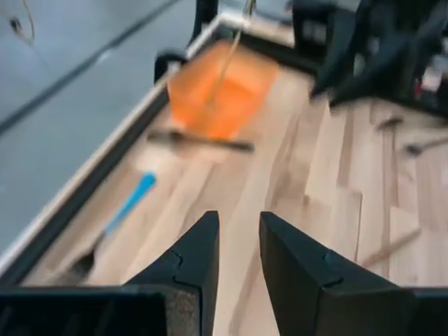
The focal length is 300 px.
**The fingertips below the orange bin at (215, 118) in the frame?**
yes

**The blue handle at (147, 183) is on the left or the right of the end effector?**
left

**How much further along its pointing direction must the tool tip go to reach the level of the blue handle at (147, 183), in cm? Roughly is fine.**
30 centimetres

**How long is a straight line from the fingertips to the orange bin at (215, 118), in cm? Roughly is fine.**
38 centimetres

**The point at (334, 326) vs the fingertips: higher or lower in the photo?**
lower

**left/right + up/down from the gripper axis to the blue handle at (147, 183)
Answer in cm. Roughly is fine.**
11 centimetres to the left and 11 centimetres down

